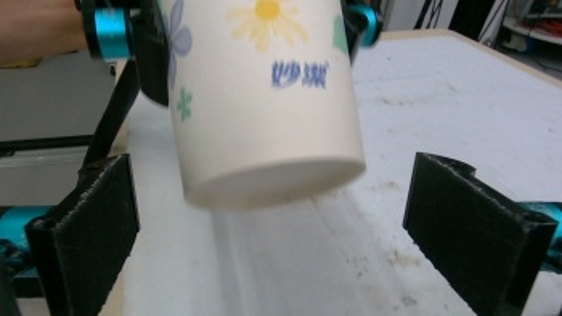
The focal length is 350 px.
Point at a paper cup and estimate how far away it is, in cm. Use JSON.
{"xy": [262, 97], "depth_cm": 8.8}
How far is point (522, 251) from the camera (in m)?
0.07
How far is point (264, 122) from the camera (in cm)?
8.7
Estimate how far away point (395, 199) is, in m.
0.27
